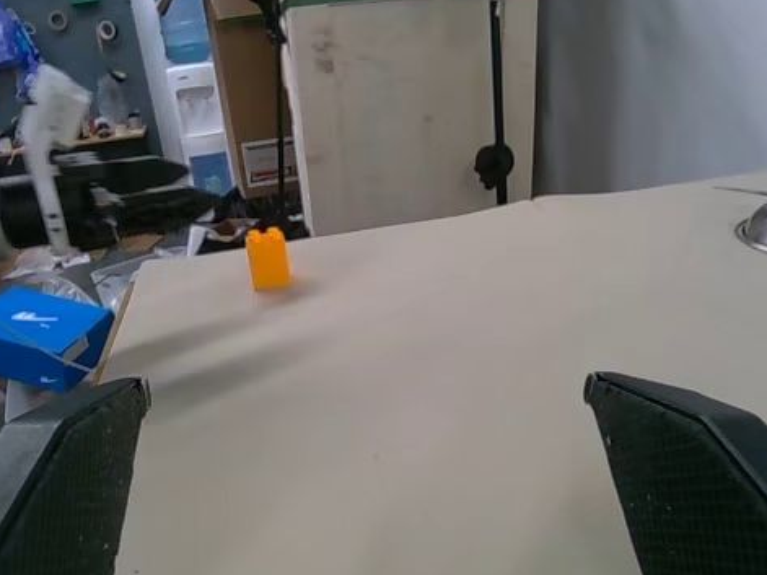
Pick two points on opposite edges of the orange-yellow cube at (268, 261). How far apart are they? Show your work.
True span ≈ 4.7 cm
Edges: (264, 233), (273, 289)
Span in the image = sqrt((273 - 264)^2 + (289 - 233)^2) = 57 px
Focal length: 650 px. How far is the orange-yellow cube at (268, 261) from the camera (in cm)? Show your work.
Distance = focal length * true span / span in the image = 650 * 4.7 / 57 = 53.6 cm
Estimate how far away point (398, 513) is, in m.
0.274
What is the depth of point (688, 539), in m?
0.076
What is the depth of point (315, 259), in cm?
58.5
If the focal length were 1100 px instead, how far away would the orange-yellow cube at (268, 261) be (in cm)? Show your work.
Distance = focal length * true span / span in the image = 1100 * 4.7 / 57 = 90.7 cm
